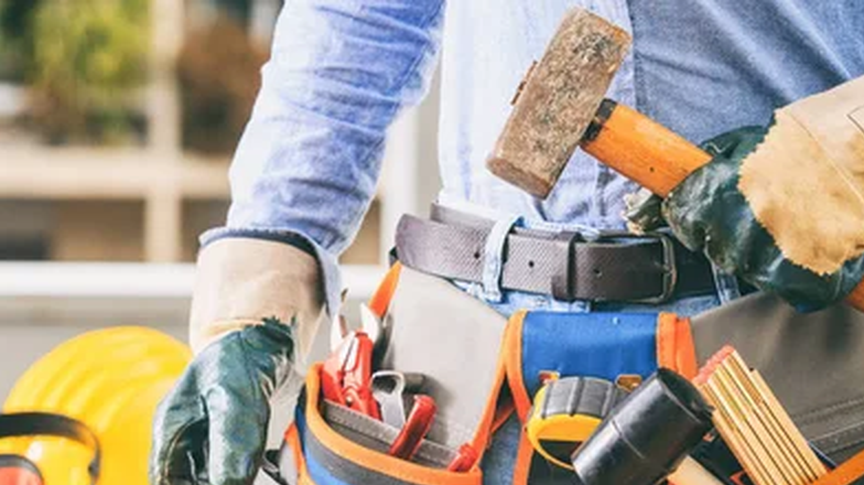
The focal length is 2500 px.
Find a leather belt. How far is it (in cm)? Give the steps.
Pixel: (556, 261)
Edge pixels: (397, 241), (713, 281)
Apparent size = √((713 − 397)² + (281 − 241)²) = 319 px
True size ≈ 23.5 cm
Distance = focal length × true size ÷ apparent size = 2500 × 23.5 ÷ 319 = 184.2 cm
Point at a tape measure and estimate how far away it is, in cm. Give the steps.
Pixel: (571, 413)
Edge pixels: (532, 444), (635, 375)
Apparent size = √((635 − 532)² + (444 − 375)²) = 124 px
True size ≈ 8.6 cm
Distance = focal length × true size ÷ apparent size = 2500 × 8.6 ÷ 124 = 173.4 cm
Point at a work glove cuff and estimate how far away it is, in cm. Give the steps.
Pixel: (254, 289)
Edge pixels: (195, 294), (320, 285)
Apparent size = √((320 − 195)² + (294 − 285)²) = 125 px
True size ≈ 10.5 cm
Distance = focal length × true size ÷ apparent size = 2500 × 10.5 ÷ 125 = 210.0 cm
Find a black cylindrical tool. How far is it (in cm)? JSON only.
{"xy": [644, 439], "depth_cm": 164.2}
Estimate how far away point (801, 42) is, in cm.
184.7
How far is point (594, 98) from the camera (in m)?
1.76
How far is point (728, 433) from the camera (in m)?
1.70
